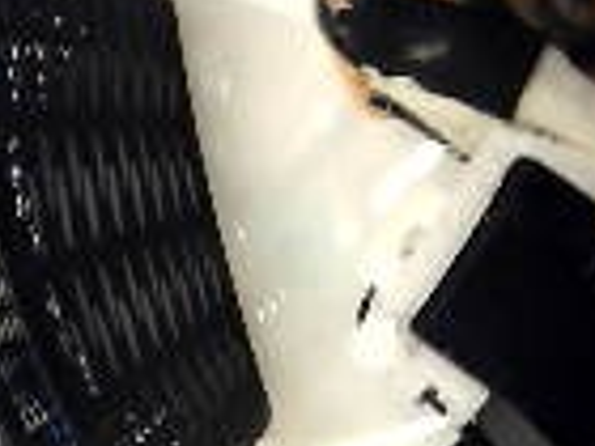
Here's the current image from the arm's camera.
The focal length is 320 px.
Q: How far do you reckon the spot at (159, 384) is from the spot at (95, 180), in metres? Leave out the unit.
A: 0.071
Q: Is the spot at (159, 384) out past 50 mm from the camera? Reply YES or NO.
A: YES
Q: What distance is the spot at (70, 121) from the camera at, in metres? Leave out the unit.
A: 0.084
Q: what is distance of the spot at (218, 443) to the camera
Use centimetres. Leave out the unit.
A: 11.4
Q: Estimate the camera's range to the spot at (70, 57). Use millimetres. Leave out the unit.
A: 84
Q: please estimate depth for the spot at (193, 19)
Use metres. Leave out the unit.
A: 0.124
